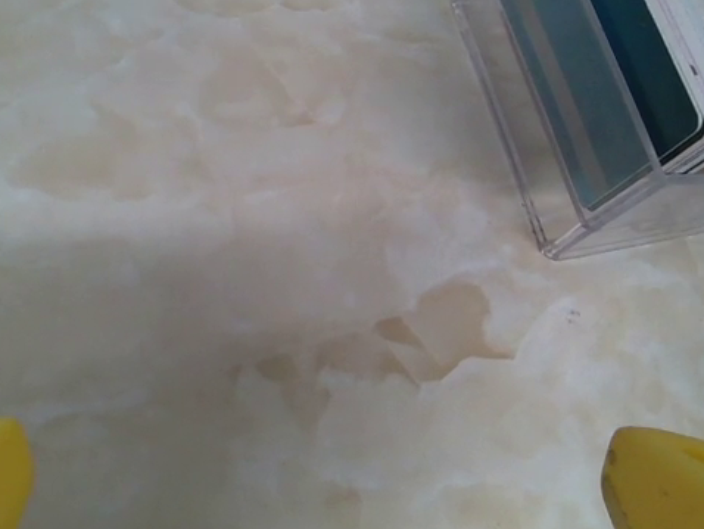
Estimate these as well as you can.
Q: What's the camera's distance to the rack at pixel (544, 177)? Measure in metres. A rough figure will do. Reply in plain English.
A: The rack at pixel (544, 177) is at a depth of 0.20 m.
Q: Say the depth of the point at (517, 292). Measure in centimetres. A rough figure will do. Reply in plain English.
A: The camera is separated from the point at (517, 292) by 19 cm.
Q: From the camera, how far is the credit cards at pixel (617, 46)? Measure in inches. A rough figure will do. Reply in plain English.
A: From the lens, the credit cards at pixel (617, 46) is about 5 in away.
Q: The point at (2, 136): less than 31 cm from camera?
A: Yep
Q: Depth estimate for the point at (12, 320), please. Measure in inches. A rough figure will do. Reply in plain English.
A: In this image, the depth of the point at (12, 320) is roughly 5 in.
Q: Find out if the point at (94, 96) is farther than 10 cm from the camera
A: Yep
